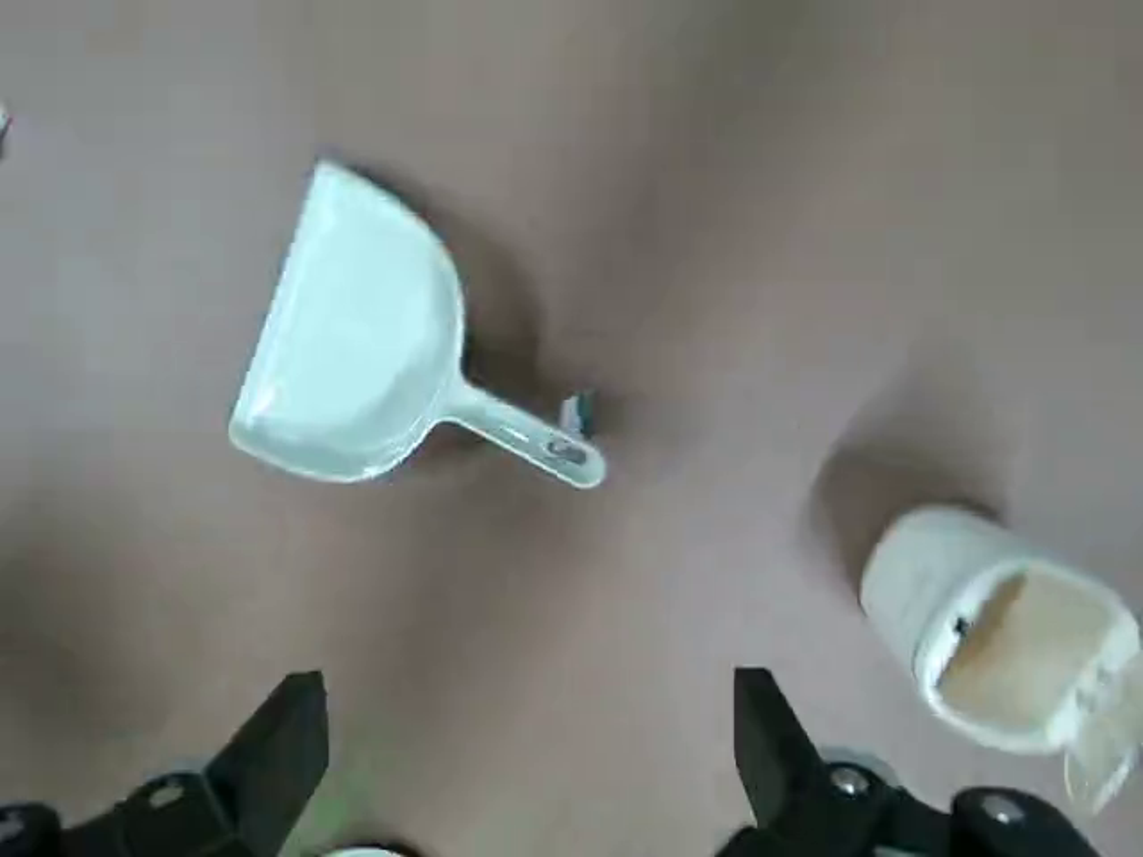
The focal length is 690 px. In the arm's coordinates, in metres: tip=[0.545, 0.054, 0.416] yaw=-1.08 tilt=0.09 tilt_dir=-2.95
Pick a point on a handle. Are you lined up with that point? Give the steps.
Handle: pixel (561, 454)
Going straight down, the gripper lands at: (577, 405)
Error right in the image ≈ -0.011 m
Error up in the image ≈ -0.028 m
Image right, in the arm's axes = (cos(yaw), sin(yaw)) = (cos(-1.08), sin(-1.08)) = (0.471, -0.882)
Image up, in the arm's axes = (-sin(yaw), cos(yaw)) = (0.882, 0.471)
Move = error right × image right + error up × image up = -0.011 × (0.471, -0.882) + (-0.028) × (0.882, 0.471) = (-0.030, -0.003) m
New position = tip + move = (0.545, 0.054) + (-0.030, -0.003) = (0.515, 0.051) m
Distance to move = √((-0.030)² + (-0.003)²) = 0.030 m
Lined up (within 0.02 m)? 0.030 ≥ 0.02, so no
